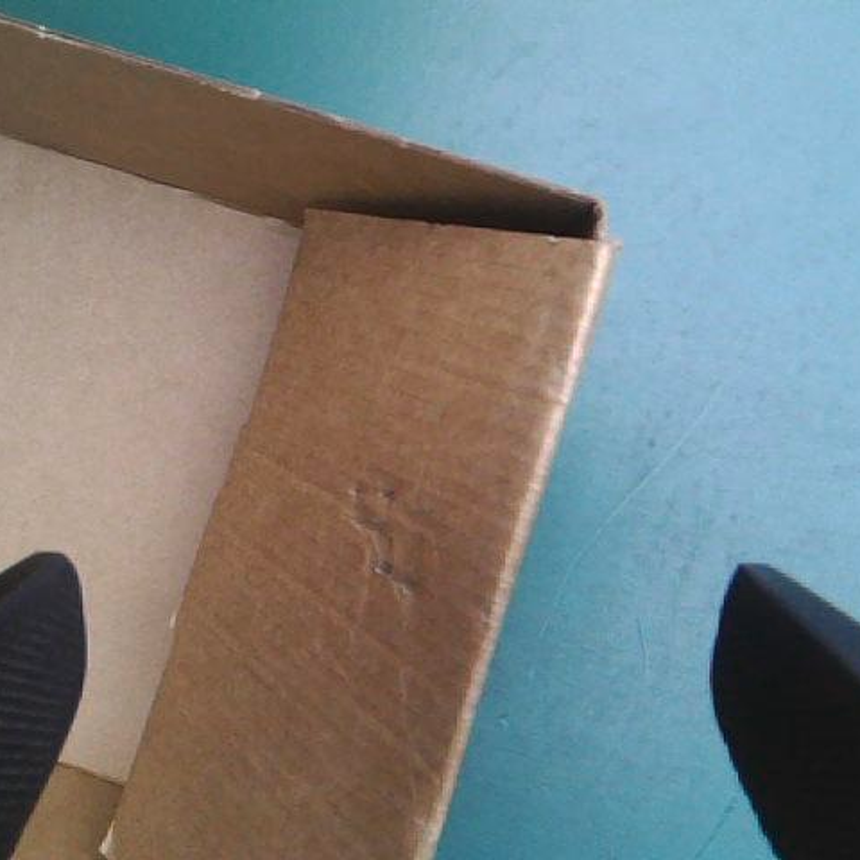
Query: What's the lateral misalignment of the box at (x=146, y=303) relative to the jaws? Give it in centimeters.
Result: left 7.8
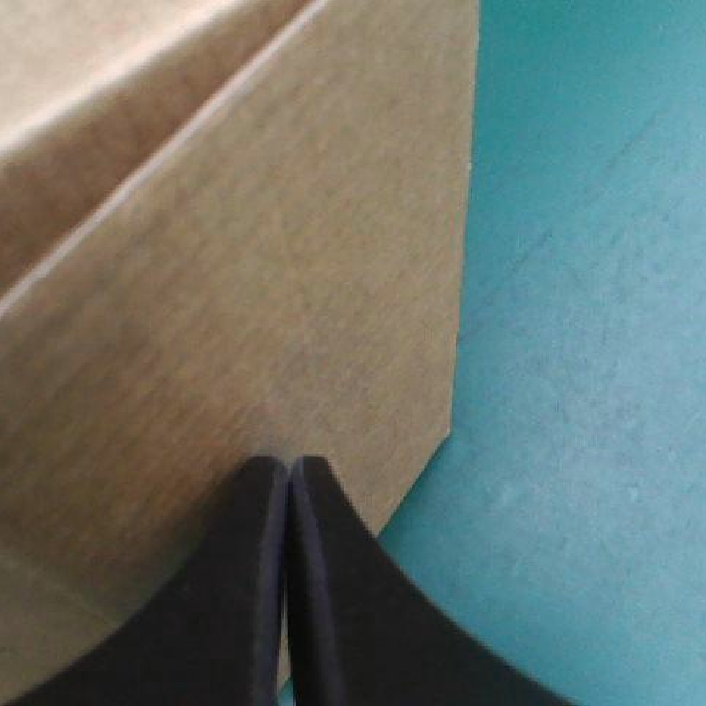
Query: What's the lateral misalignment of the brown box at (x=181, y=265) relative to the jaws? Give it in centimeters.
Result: left 1.2
